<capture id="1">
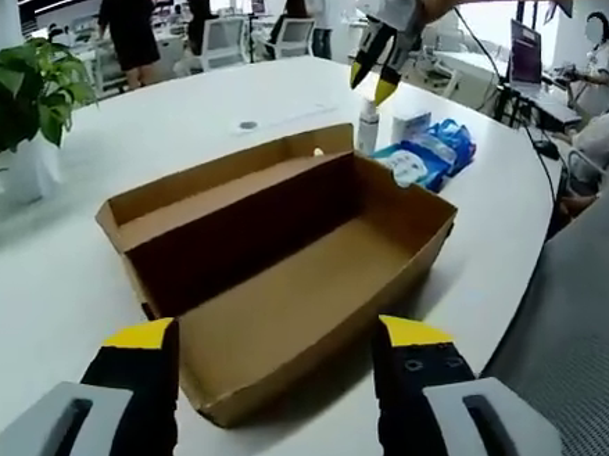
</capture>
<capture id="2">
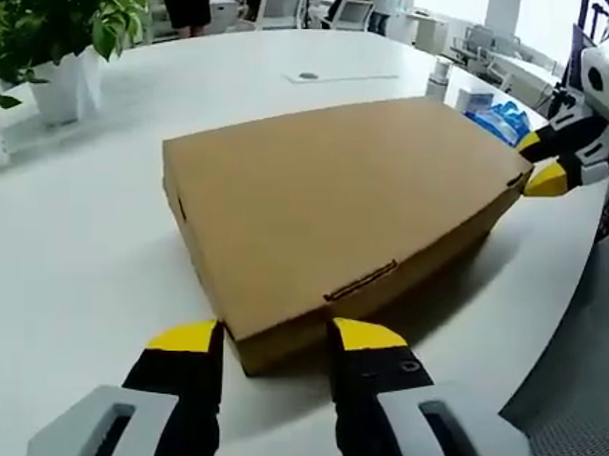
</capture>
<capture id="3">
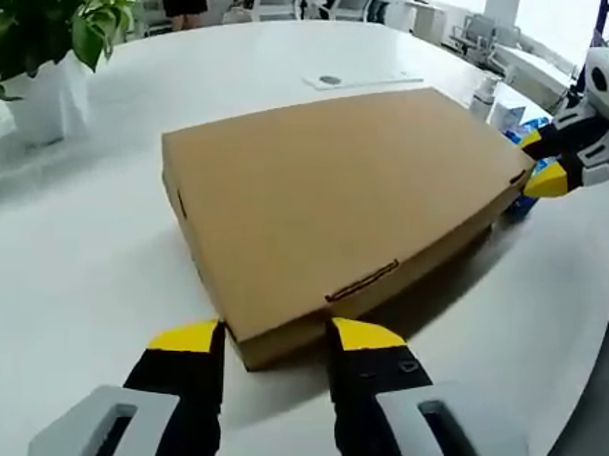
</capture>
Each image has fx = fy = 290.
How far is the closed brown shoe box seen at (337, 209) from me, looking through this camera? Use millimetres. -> I'd estimate 148mm.
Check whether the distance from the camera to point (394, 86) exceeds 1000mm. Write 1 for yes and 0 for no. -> 0
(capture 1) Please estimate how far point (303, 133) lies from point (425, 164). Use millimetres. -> Roughly 213mm in a straight line.
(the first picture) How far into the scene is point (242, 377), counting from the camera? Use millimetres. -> 236mm from the camera.
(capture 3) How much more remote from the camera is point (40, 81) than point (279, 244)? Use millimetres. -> Point (40, 81) is farther by 95mm.
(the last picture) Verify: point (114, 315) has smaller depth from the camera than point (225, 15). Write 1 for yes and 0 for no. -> 1
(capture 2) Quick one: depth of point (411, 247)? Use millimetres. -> 138mm.
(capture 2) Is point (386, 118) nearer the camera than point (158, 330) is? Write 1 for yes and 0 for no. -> 0
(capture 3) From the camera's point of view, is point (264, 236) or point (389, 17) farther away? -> That's point (389, 17).
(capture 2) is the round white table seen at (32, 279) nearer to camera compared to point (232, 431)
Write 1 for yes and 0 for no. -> 0
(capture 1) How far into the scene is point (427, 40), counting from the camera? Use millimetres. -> Point (427, 40) sits about 3640mm away.
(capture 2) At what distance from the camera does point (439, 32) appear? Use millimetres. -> Roughly 3771mm.
